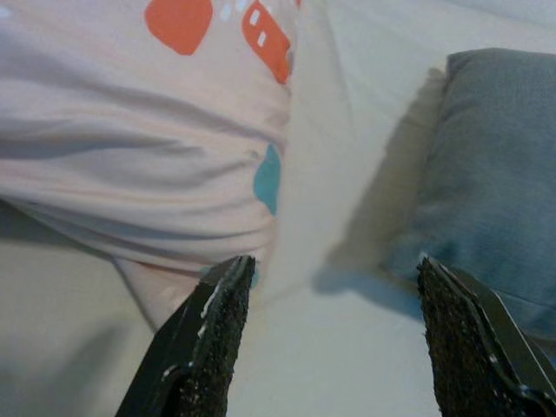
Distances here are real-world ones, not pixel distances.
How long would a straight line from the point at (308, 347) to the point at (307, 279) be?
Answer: 5cm
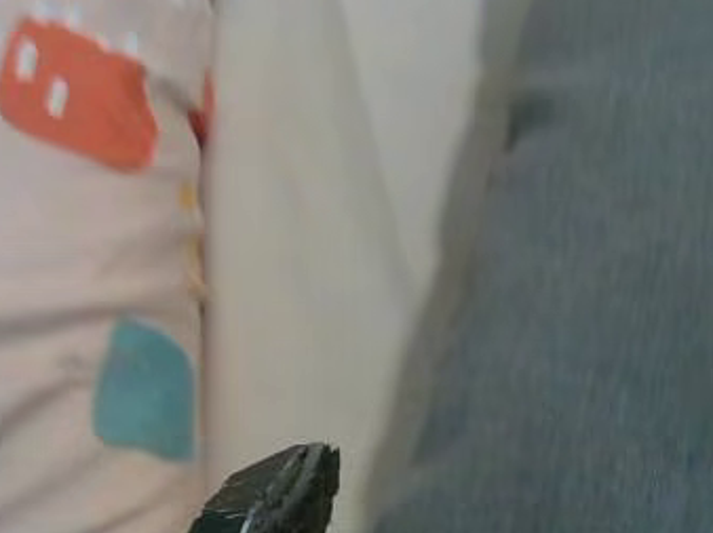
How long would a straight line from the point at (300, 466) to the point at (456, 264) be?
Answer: 27cm
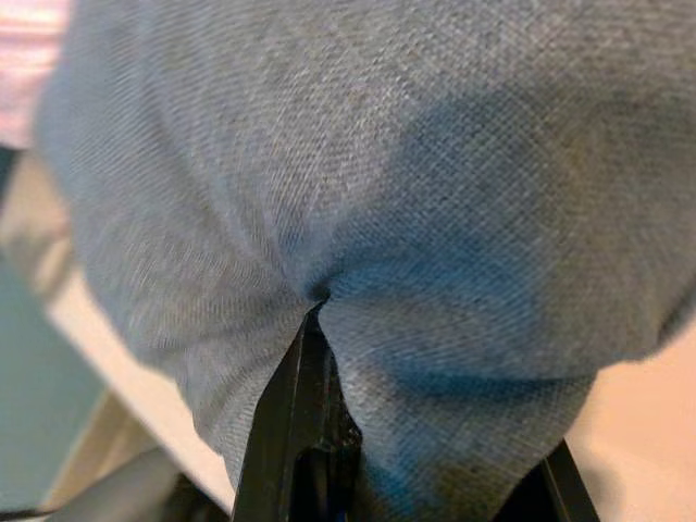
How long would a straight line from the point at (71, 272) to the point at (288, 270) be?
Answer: 30cm
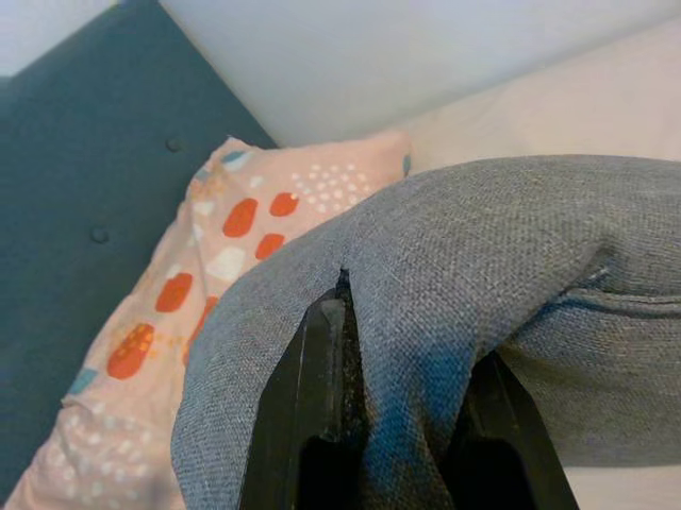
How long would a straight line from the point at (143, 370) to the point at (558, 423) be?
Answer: 51cm
